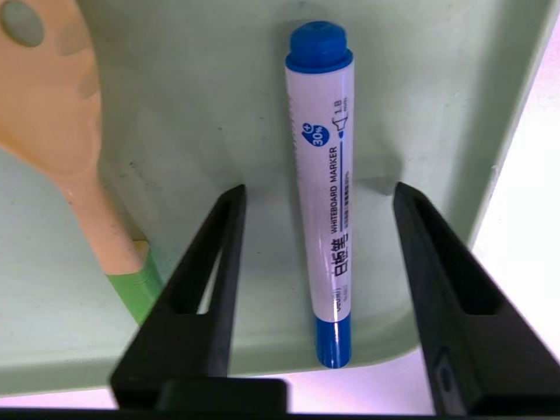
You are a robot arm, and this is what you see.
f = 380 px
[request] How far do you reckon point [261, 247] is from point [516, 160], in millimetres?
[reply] Approx. 92mm
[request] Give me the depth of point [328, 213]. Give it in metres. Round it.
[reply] Approx. 0.11m
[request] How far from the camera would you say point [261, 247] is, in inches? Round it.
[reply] Approx. 6in
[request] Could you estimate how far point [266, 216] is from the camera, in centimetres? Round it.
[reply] Approx. 13cm
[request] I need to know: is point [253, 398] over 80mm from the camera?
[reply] No
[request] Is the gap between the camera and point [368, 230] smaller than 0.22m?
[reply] Yes
